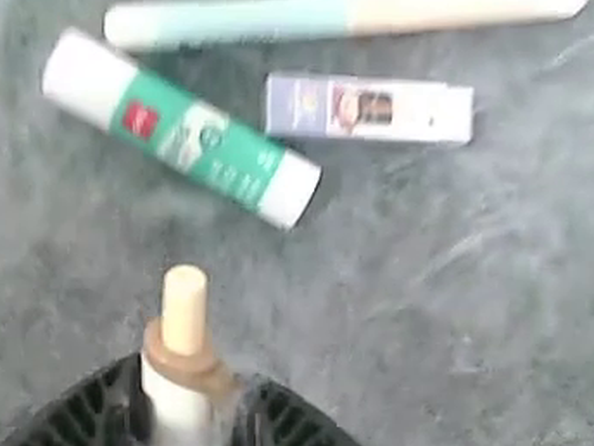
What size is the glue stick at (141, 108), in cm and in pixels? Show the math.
Physical size ≈ 8.3 cm
Edges: (48, 57), (308, 202)
Size in pixels = sqrt((308 - 48)^2 + (202 - 57)^2) = 298 px
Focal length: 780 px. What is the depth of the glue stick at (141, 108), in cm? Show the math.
Distance from the camera = focal length * physical size / size in pixels = 780 * 8.3 / 298 = 21.7 cm
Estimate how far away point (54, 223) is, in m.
0.235
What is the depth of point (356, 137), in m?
0.225
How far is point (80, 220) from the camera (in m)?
0.235
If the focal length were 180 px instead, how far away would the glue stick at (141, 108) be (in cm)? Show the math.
Distance from the camera = focal length * physical size / size in pixels = 180 * 8.3 / 298 = 5.0 cm
